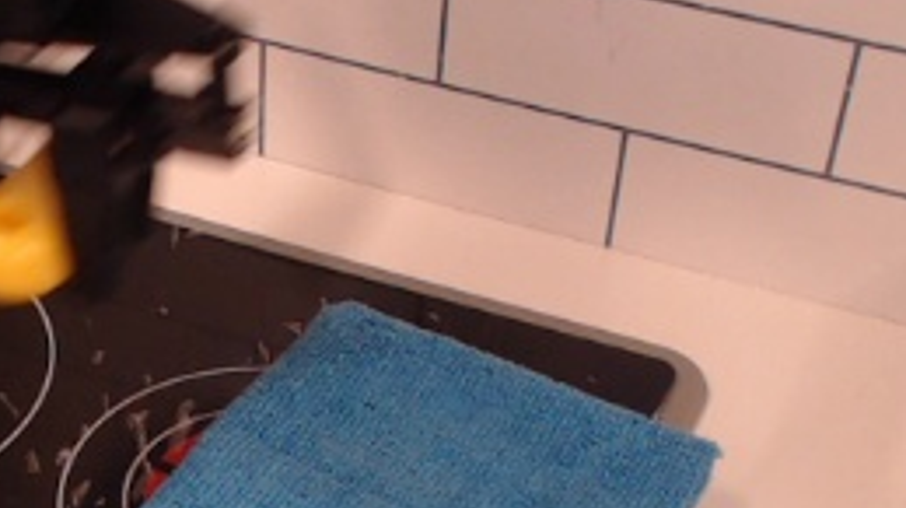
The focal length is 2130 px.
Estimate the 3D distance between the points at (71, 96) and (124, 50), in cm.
2.1
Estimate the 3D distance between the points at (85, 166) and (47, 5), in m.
0.032
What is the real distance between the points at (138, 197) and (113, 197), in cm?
3.0
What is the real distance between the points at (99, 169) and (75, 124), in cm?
1.1
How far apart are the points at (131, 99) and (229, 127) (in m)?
0.020
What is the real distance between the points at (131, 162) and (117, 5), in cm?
3.2
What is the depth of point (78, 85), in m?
0.428
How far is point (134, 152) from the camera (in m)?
0.429
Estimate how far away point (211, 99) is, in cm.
41.6
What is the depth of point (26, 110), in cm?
43.3
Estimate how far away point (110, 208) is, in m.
0.431
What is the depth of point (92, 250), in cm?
44.2
